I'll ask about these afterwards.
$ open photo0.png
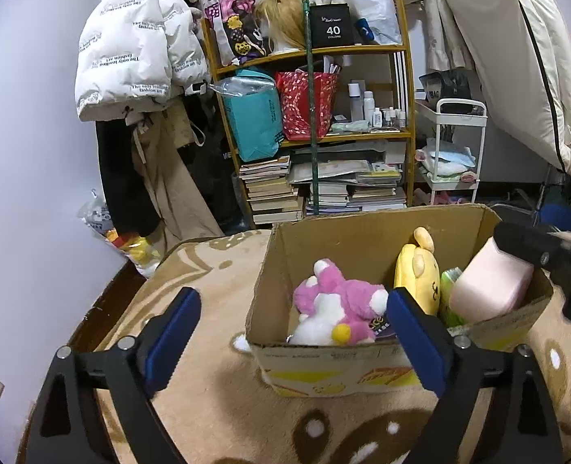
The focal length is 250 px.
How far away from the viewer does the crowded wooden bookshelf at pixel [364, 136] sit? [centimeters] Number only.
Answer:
80.8
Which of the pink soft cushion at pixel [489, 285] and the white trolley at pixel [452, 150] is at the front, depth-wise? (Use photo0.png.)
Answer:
pink soft cushion
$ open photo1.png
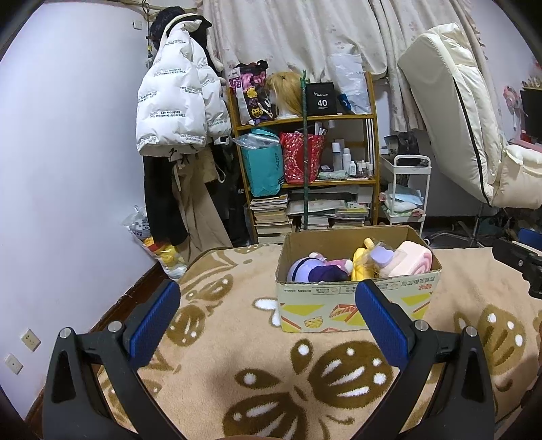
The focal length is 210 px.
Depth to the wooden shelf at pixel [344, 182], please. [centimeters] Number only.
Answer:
96.5
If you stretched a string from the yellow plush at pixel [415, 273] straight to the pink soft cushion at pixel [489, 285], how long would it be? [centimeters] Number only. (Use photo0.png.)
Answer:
7.5
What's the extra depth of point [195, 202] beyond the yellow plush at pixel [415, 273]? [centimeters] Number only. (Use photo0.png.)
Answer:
73.8
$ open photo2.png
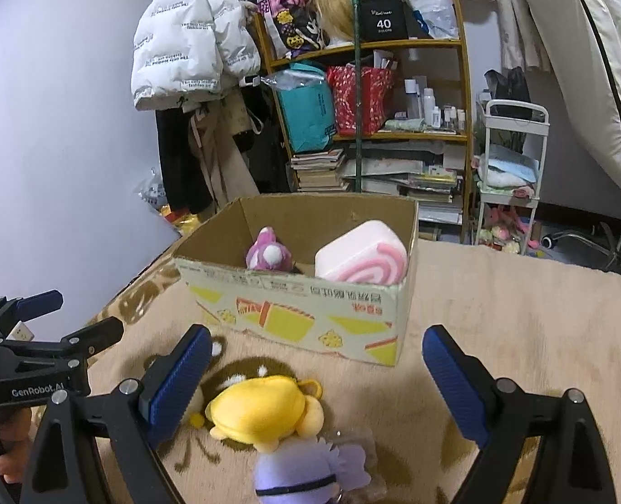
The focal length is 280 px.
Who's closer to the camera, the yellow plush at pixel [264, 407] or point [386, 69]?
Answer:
yellow plush at pixel [264, 407]
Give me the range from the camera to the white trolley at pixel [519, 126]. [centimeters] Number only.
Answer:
52.7
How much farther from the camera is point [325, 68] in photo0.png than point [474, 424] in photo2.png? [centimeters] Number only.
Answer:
64.2
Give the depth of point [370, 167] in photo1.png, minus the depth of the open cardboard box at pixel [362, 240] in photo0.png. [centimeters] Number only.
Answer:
70.6
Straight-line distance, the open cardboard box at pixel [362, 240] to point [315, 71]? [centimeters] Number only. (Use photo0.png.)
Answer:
71.9
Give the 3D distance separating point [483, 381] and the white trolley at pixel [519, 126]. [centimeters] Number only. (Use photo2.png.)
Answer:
76.9
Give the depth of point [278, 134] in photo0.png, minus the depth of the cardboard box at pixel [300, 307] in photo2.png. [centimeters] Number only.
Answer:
60.9
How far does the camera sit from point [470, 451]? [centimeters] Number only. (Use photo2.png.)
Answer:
16.4
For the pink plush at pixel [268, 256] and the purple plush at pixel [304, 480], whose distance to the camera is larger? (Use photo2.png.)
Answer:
pink plush
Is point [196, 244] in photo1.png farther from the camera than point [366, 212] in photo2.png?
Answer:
Yes
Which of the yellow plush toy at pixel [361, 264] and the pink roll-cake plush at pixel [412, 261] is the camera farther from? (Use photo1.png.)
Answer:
yellow plush toy
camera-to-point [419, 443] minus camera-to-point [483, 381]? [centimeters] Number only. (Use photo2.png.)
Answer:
11.8
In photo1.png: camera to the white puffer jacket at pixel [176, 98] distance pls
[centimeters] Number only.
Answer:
63.4
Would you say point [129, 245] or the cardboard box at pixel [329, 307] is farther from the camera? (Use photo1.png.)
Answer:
point [129, 245]
